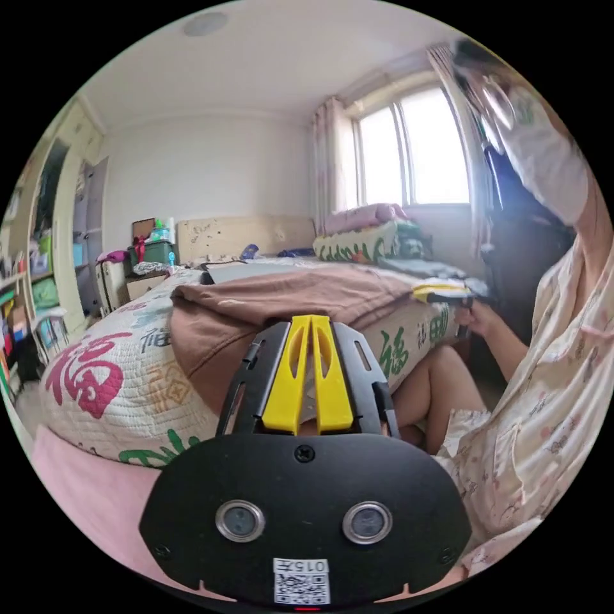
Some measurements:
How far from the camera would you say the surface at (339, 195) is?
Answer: The camera sees the surface at (339, 195) at a depth of 80.2 inches.
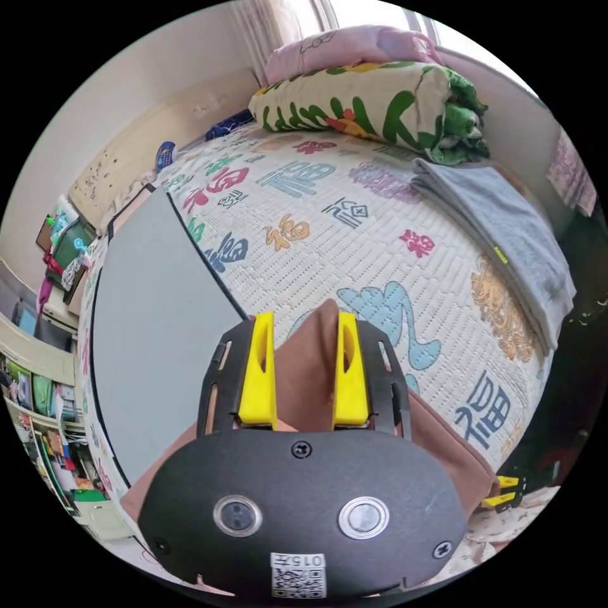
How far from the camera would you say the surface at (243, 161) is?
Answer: The camera sees the surface at (243, 161) at a depth of 17.7 inches.
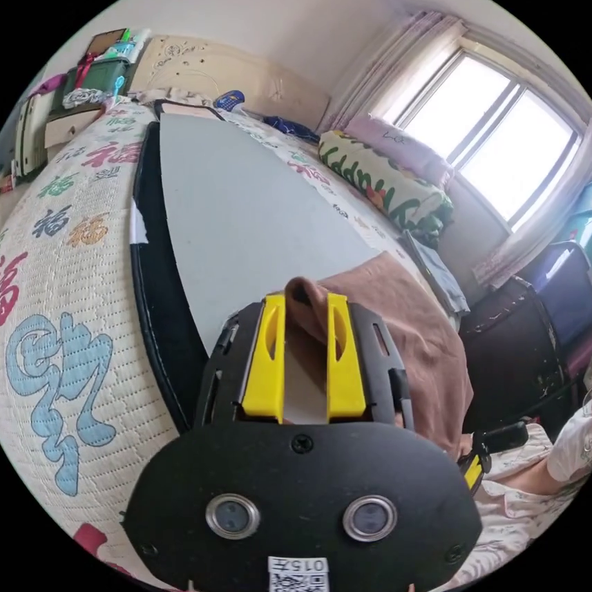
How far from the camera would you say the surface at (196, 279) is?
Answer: The camera sees the surface at (196, 279) at a depth of 8.4 inches.
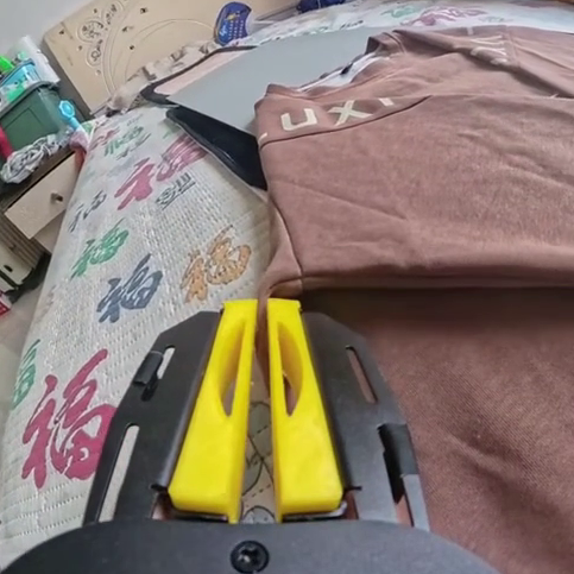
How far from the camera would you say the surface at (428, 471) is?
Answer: The camera sees the surface at (428, 471) at a depth of 5.1 inches.
